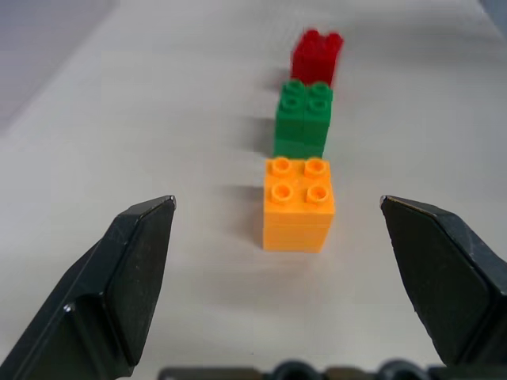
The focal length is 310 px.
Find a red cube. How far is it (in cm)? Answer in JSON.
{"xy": [315, 55], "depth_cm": 20.5}
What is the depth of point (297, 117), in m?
0.172
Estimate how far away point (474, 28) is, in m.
0.296
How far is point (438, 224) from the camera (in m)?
0.074
